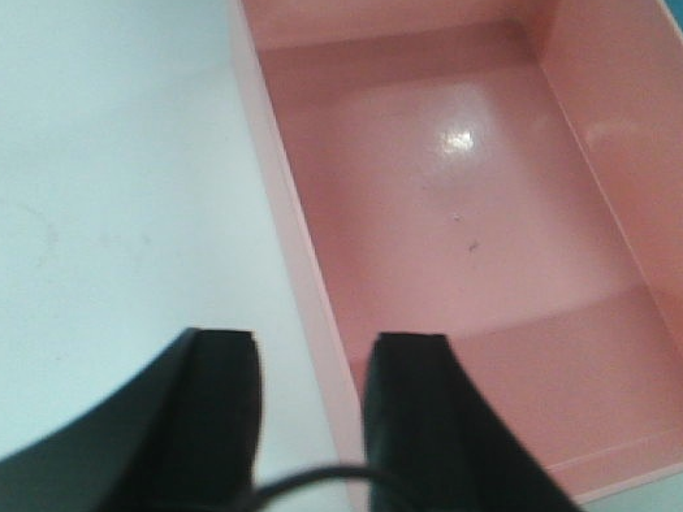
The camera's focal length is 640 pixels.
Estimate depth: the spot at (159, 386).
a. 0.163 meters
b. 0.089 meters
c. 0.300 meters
b.
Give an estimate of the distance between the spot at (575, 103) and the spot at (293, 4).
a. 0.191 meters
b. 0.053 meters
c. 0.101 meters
a.
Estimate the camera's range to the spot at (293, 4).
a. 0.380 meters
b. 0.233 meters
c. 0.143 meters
a.
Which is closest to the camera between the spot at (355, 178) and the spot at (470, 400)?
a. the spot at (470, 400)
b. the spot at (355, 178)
a.
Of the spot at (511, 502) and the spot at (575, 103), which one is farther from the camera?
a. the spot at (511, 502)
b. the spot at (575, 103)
b.
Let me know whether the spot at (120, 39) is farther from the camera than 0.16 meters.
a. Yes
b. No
a.
